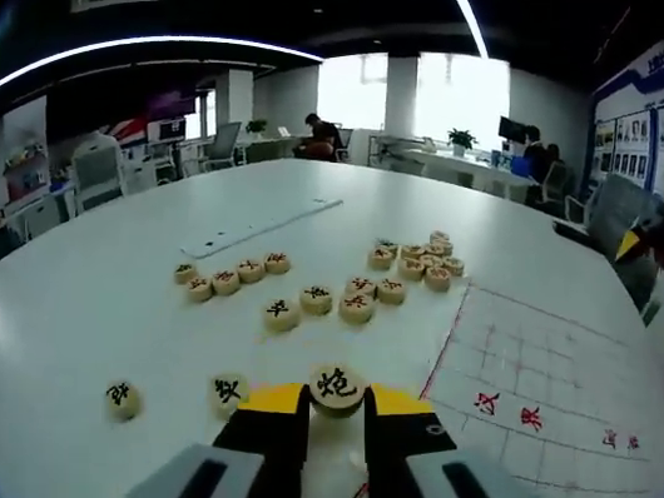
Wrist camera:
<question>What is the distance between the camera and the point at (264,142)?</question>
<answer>Its depth is about 372.5cm.</answer>
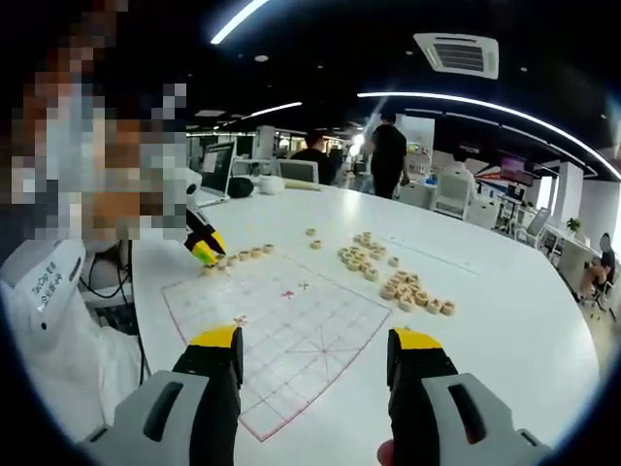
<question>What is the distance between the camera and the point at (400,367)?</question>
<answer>Its depth is about 7.0cm.</answer>
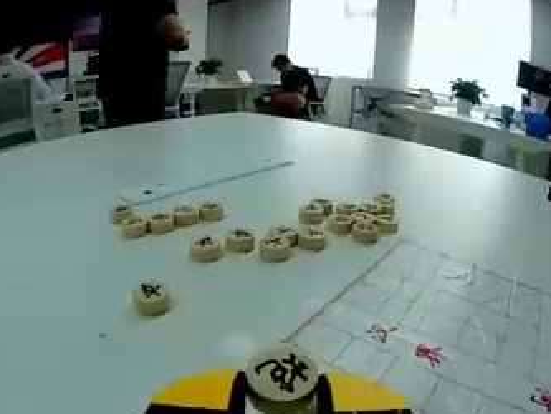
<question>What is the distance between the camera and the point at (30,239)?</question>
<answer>Its depth is about 29.8cm.</answer>
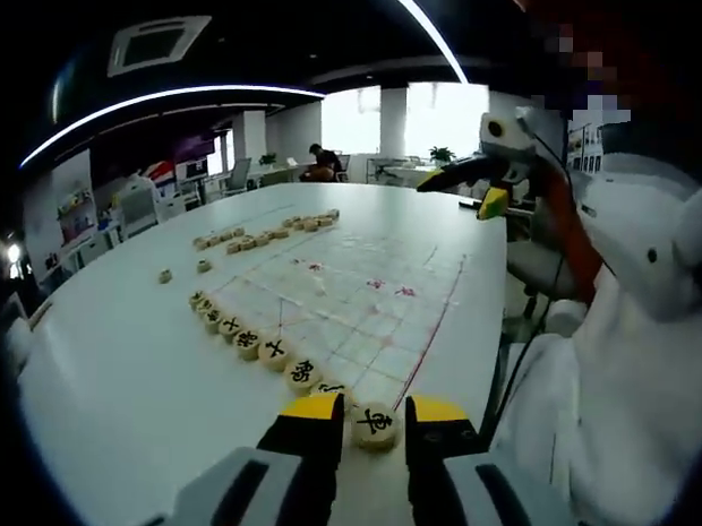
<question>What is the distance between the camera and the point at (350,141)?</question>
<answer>Its depth is about 507.2cm.</answer>
